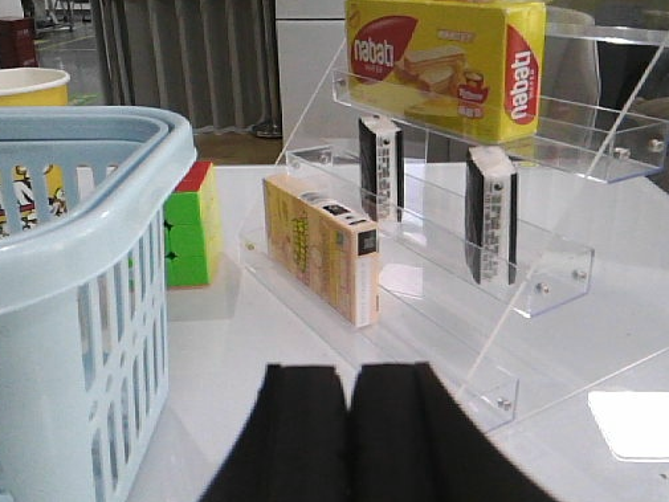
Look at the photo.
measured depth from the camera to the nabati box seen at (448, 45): 466 mm
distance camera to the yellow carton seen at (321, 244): 514 mm
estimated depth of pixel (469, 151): 412 mm
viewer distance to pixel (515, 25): 420 mm
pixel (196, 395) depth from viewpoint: 442 mm
